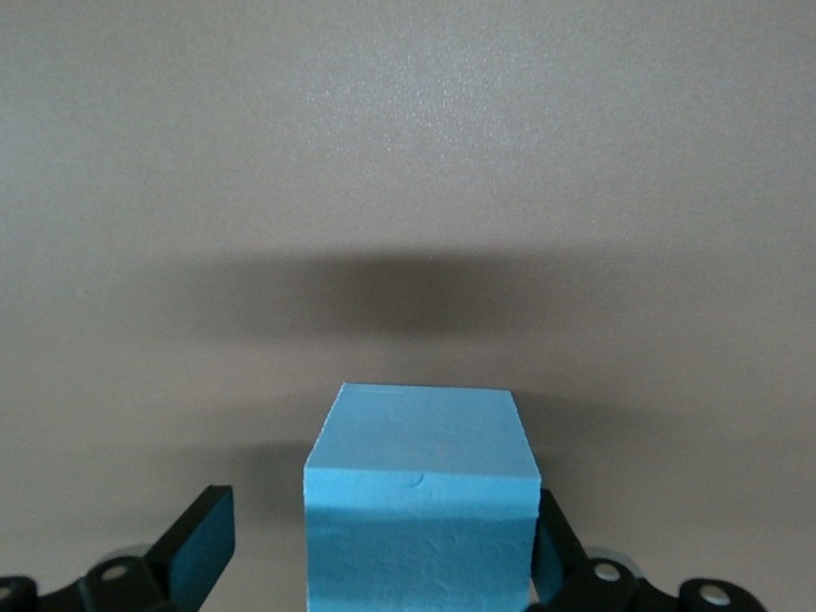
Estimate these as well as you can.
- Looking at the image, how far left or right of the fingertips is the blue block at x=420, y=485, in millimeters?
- 12 mm right
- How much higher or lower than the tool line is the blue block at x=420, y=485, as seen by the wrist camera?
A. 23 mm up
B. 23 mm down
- A
